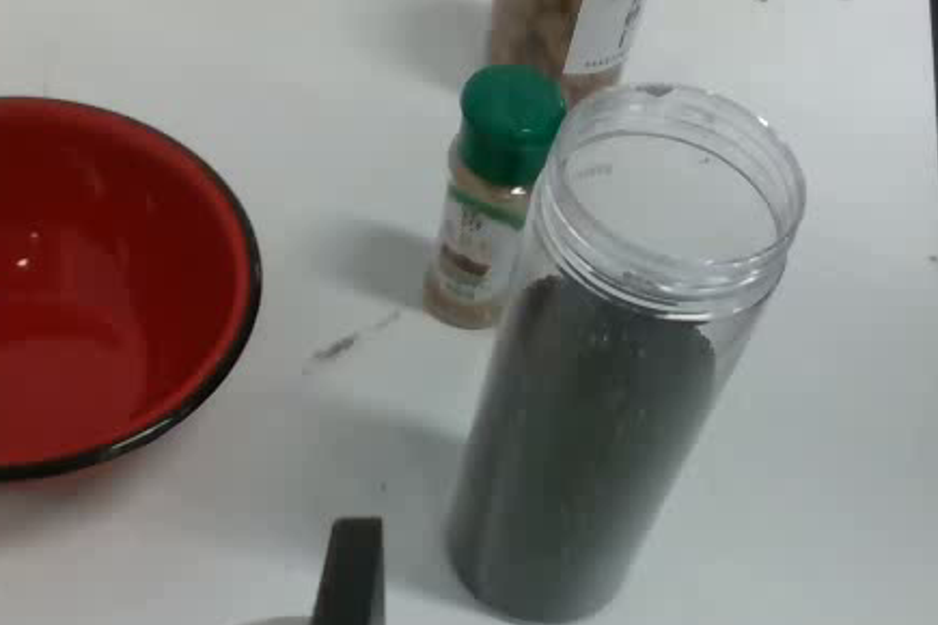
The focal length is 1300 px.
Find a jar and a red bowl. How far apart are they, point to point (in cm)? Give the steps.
Jar: at (669, 195), depth ≈ 30.6 cm
Red bowl: at (14, 281), depth ≈ 47.4 cm
Gap in the image plane ≈ 21.0 cm
Depth gap = 47.4 - 30.6 = 16.8 cm
Distance = sqrt(gap in the image plane^2 + depth gap^2) = sqrt(21.0^2 + 16.8^2) = 26.9 cm
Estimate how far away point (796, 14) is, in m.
0.651
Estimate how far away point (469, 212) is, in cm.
45.4
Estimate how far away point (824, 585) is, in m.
0.459
